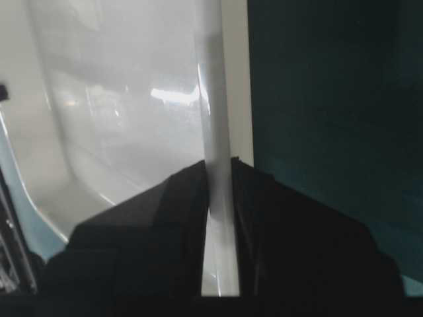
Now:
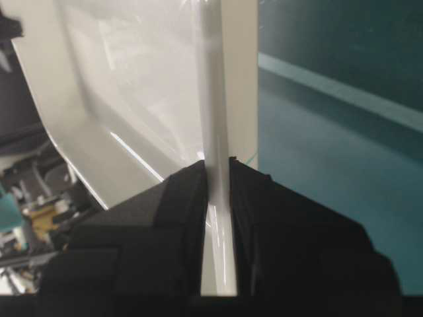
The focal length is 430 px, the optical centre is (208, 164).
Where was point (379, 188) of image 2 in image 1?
out of view
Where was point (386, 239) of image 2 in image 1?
out of view
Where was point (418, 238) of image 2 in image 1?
out of view
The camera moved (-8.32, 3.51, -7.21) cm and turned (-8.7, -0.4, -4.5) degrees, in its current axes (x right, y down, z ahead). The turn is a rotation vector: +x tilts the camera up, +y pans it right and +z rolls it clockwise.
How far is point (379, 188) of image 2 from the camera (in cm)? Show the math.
Same point in image 1: out of view, so can't triangulate
Depth by eye: about 29.5 cm
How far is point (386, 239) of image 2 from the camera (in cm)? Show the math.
Same point in image 1: out of view, so can't triangulate
Depth by eye: about 30.6 cm
